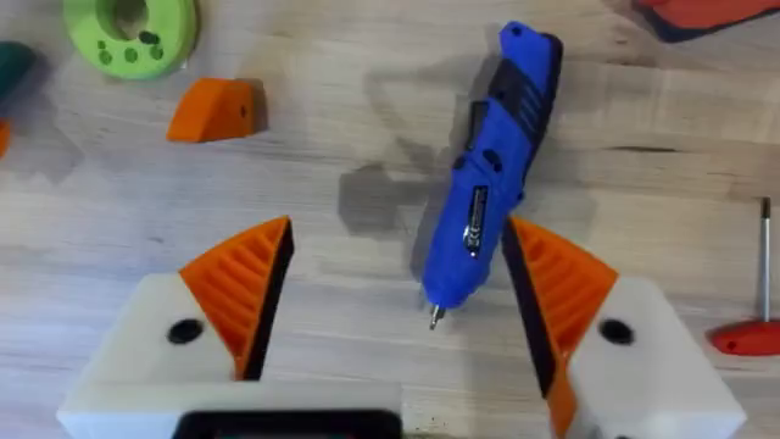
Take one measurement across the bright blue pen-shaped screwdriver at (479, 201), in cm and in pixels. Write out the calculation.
True size ~ 19.9 cm
Edge pixels: (446, 309), (533, 30)
Size in pixels = sqrt((533 - 446)**2 + (309 - 30)**2) = 292 px
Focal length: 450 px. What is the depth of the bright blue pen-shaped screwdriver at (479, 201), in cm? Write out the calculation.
Distance from the camera = focal length * true size / size in pixels = 450 * 19.9 / 292 = 30.7 cm
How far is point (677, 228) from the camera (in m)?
0.345
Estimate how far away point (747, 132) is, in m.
0.326
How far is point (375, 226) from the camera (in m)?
0.355
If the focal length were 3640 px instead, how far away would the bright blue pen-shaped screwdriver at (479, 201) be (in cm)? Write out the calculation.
Distance from the camera = focal length * true size / size in pixels = 3640 * 19.9 / 292 = 248.1 cm
